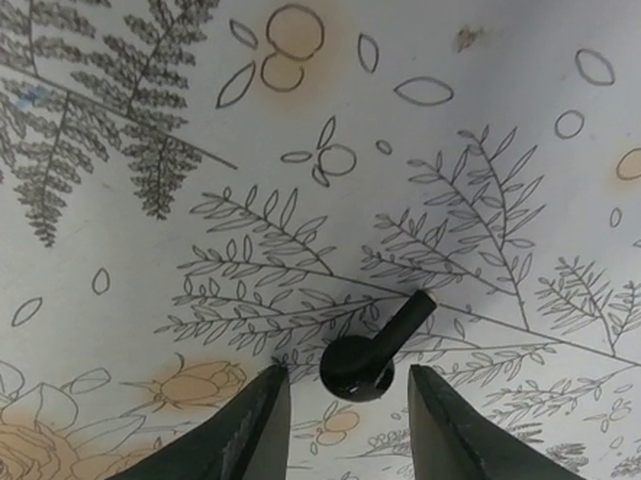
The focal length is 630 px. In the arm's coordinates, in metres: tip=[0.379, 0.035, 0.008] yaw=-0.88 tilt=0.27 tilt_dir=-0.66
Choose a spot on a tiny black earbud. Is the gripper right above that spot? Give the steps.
Tiny black earbud: pixel (356, 363)
Where the gripper would land: (347, 374)
Offset right in the picture ≈ 0.001 m
Offset up in the picture ≈ 0.007 m
Picture right, in the arm's axes = (cos(yaw), sin(yaw)) = (cos(-0.88), sin(-0.88)) = (0.637, -0.771)
Picture up, in the arm's axes = (-sin(yaw), cos(yaw)) = (0.771, 0.637)
Move = offset right × picture right + offset up × picture up = 0.001 × (0.637, -0.771) + 0.007 × (0.771, 0.637) = (0.006, 0.004) m
Target = tip + move = (0.379, 0.035) + (0.006, 0.004) = (0.385, 0.039) m
Distance to move = √(0.006² + 0.004²) = 0.007 m
Lined up (within 0.02 m)? 0.007 < 0.02, so yes
